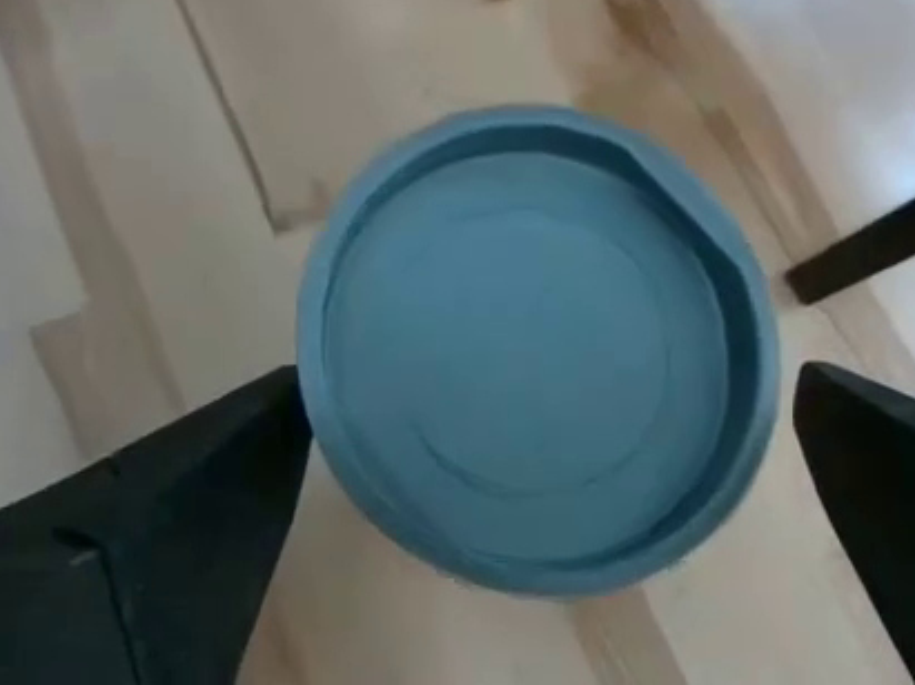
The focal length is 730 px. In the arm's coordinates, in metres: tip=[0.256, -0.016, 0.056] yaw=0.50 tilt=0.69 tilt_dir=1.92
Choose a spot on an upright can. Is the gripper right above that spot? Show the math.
Upright can: at (535, 443)
Spot straight below the gripper: (574, 408)
Gap right in the image ≈ -0.008 m
Gap up in the image ≈ -0.006 m
Image right, in the arm's axes = (cos(yaw), sin(yaw)) = (cos(0.50), sin(0.50)) = (0.878, 0.479)
Image up, in the arm's axes = (-sin(yaw), cos(yaw)) = (-0.479, 0.878)
Move = gap right × image right + gap up × image up = -0.008 × (0.878, 0.479) + (-0.006) × (-0.479, 0.878) = (-0.004, -0.009) m
Target = tip + move = (0.256, -0.016) + (-0.004, -0.009) = (0.252, -0.025) m
Distance to move = √((-0.004)² + (-0.009)²) = 0.010 m
Lined up (within 0.02 m)? 0.010 < 0.02, so yes
